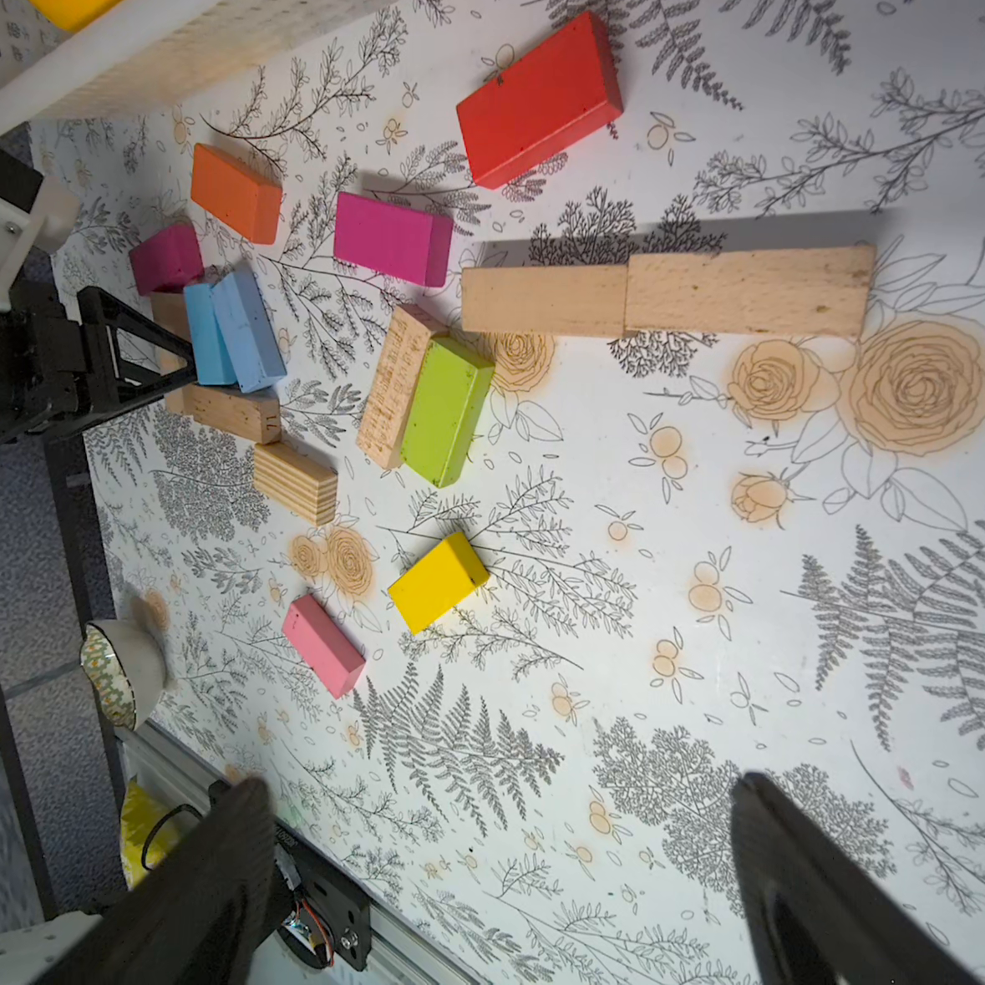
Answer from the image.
The fingertips will meet the plain tan block near x=741, y=290 after a gripper-frame move of 0.079 meters right, 0.059 meters up and 0.131 meters forward.
To reach the red block near x=551, y=99, the hand has to go right.
The lateral shift required before the jaws line up with the tan wood block near x=413, y=328 is 0.041 meters left.
According to the wrist camera, the red block near x=551, y=99 sits relative to the claw's center line at 0.115 meters up.
Along the tool axis, the red block near x=551, y=99 sits beyond the tool tip by 0.179 meters.
